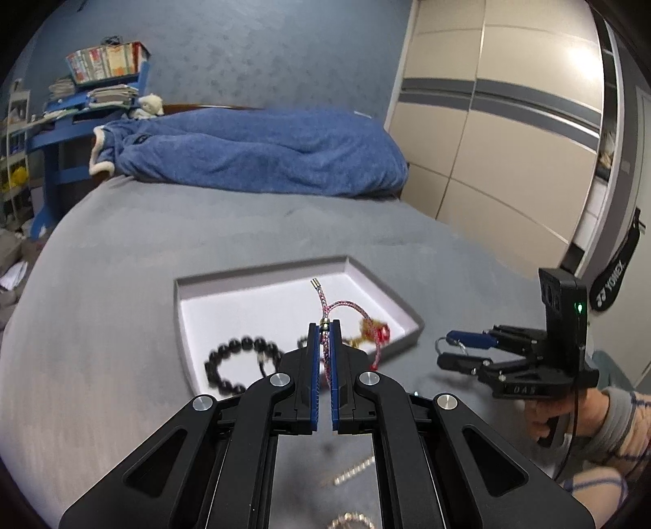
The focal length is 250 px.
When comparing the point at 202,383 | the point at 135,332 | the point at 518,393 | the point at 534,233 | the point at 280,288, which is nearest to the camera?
the point at 518,393

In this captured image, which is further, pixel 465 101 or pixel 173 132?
pixel 465 101

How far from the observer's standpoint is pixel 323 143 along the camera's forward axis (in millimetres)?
1030

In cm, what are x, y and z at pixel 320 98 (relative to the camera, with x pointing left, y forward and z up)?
(3.7, 154.9, 126.4)

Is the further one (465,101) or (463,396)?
(465,101)

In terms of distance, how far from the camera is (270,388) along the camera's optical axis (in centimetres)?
7.2

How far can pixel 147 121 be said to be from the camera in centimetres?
82.5

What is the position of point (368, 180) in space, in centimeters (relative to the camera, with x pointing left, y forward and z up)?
(-18.0, 100.4, 37.1)

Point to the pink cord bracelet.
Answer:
[324,350]

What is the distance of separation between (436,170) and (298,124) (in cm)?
100.9

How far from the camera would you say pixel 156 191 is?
26.12 inches

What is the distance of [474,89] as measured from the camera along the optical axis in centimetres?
108.5

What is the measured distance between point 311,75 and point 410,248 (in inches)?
61.98

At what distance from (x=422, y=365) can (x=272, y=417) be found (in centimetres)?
28.8

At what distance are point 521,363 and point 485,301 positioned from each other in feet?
1.210

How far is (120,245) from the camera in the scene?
1.213ft

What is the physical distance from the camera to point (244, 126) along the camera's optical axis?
0.968 m

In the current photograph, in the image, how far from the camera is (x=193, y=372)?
21.2 cm
